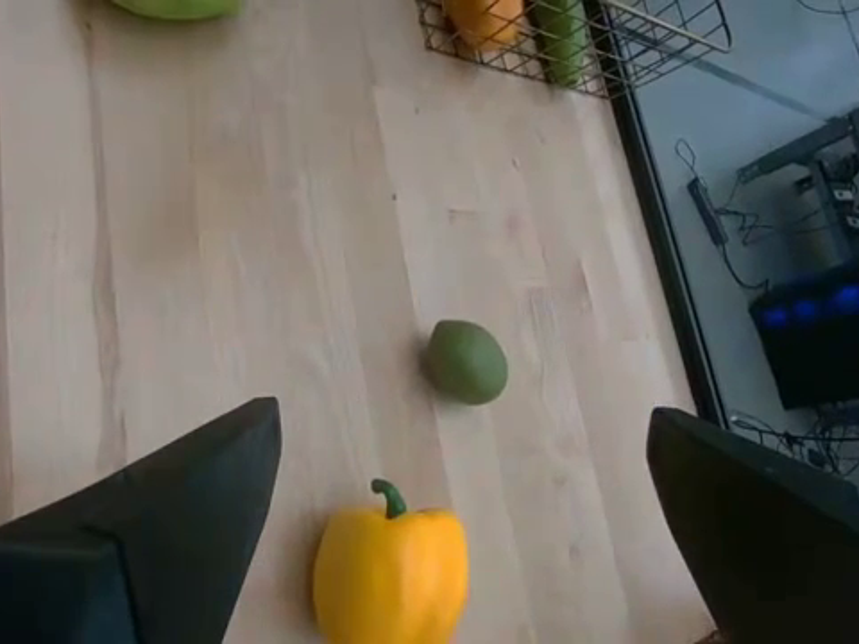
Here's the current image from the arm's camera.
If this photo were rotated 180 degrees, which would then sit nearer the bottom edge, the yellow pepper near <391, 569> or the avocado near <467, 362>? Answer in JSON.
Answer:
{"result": "the avocado"}
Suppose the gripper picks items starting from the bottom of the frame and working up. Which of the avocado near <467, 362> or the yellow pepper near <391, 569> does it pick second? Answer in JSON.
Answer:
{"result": "the avocado"}
